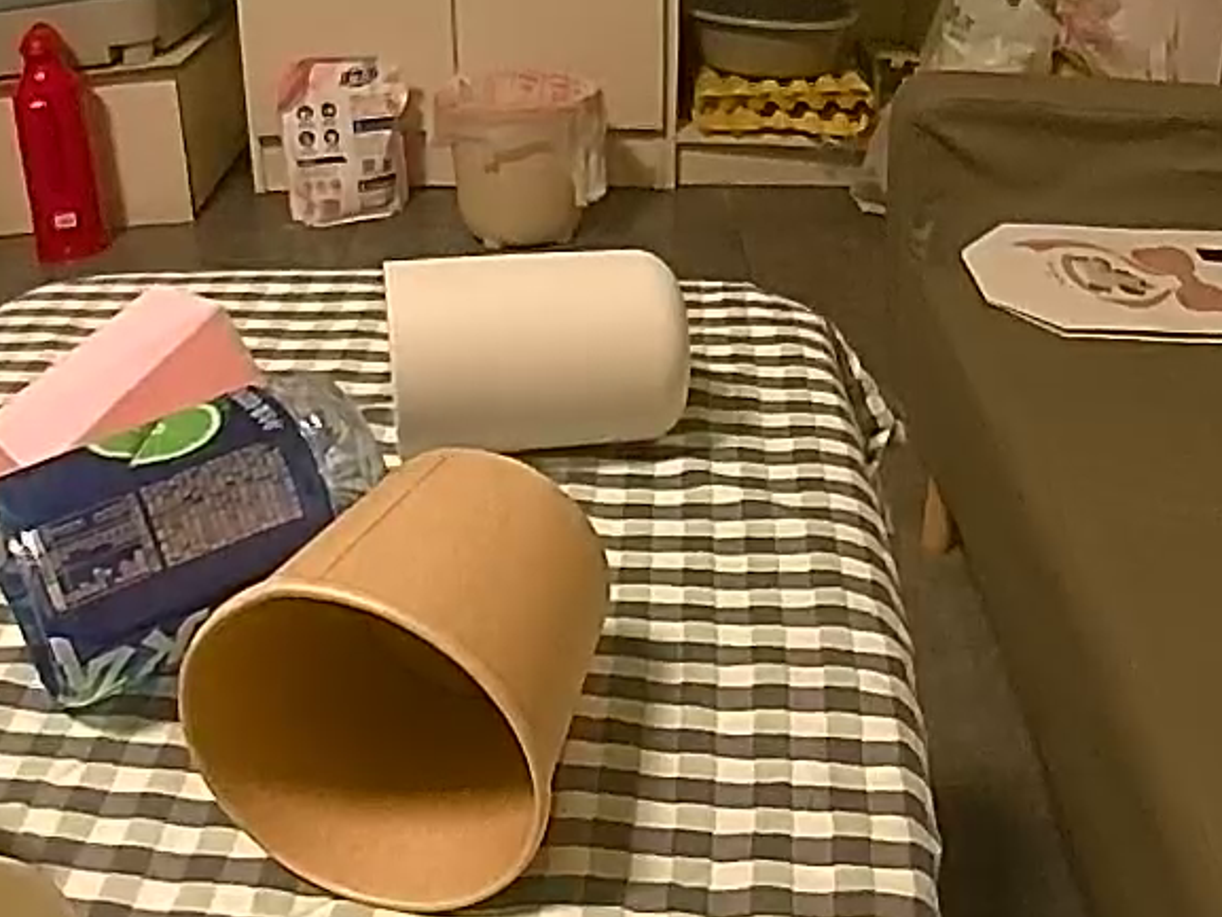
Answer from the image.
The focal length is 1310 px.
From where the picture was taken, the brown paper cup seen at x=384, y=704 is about 35.2 centimetres away.
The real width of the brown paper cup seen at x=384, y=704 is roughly 8.3 centimetres.
